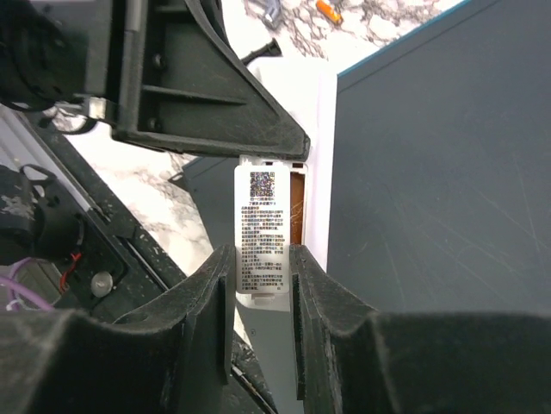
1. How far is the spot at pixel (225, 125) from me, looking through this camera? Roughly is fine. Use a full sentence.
The estimated depth of the spot at pixel (225, 125) from the camera is 16 centimetres.
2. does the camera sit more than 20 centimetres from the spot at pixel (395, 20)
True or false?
true
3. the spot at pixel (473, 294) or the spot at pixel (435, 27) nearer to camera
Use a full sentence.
Between the spot at pixel (435, 27) and the spot at pixel (473, 294), the nearer to the camera turns out to be the spot at pixel (473, 294).
